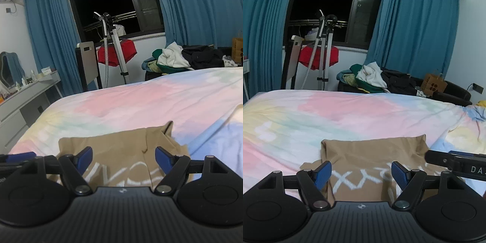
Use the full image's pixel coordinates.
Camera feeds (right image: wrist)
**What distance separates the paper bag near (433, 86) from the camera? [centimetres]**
164.3 centimetres

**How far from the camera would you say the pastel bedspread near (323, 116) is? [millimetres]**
429 millimetres

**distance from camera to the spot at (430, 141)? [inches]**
16.9 inches

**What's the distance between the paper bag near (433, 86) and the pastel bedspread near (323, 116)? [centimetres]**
166.6 centimetres

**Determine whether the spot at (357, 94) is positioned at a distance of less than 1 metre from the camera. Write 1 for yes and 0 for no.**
1

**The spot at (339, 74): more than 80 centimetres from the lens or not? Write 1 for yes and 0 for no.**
1

